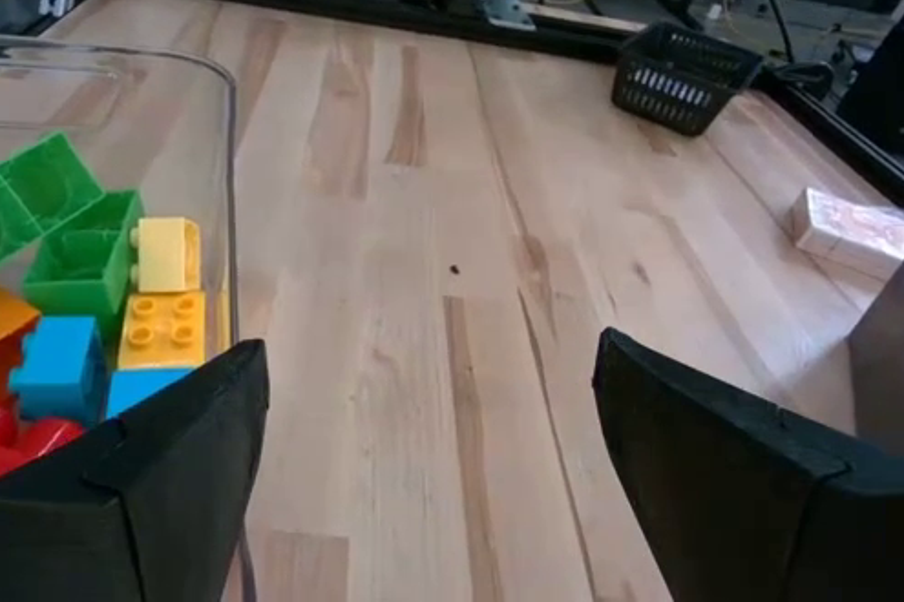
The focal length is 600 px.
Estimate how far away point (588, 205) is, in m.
0.418
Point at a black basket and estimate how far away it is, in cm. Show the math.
Pixel: (682, 72)
Edge pixels: (619, 51), (730, 98)
Apparent span = √((730 - 619)² + (98 - 51)²) = 121 px
Real span ≈ 10.2 cm
Distance from the camera = focal length · real span / apparent span = 600 · 10.2 / 121 = 50.6 cm
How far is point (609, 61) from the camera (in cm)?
65.0
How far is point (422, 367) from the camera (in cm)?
28.2
